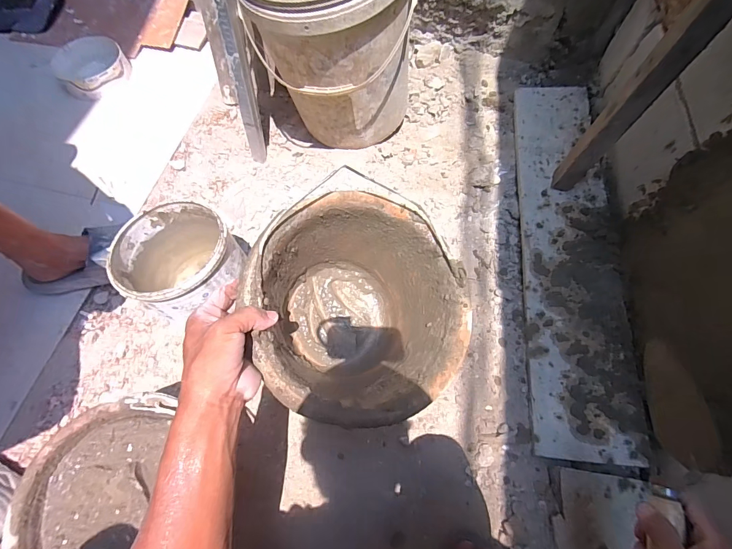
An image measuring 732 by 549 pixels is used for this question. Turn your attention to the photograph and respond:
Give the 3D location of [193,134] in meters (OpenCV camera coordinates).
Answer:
(-0.422, -0.344, 0.882)

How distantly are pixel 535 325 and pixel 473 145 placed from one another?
1.465 feet

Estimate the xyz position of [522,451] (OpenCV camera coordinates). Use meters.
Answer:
(0.256, 0.289, 0.590)

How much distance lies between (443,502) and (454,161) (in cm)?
67.3

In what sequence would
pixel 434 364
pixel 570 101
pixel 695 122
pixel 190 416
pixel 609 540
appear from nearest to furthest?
pixel 190 416 < pixel 434 364 < pixel 609 540 < pixel 695 122 < pixel 570 101

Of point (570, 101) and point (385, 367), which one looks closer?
point (385, 367)

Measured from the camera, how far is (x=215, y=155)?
34.03 inches

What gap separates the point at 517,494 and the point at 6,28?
1661 mm

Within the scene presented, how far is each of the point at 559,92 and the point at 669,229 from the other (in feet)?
1.626

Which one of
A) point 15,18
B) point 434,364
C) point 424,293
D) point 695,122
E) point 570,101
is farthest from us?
point 15,18

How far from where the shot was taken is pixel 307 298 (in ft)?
1.736

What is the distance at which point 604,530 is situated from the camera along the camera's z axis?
20.61 inches

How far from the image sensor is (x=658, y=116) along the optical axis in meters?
0.663

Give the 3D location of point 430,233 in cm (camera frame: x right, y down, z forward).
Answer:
(7.8, -4.9, 43.1)

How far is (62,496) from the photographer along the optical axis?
0.454 m

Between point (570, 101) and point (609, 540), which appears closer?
point (609, 540)

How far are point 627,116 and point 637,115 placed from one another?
1.4 cm

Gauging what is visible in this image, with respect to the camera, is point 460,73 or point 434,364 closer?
point 434,364

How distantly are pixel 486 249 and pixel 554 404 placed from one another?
0.323 metres

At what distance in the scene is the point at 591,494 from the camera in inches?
21.48

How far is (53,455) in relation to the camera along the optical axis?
0.458 m

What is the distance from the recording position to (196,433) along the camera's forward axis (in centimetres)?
28.4

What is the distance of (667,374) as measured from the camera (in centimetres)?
39.9
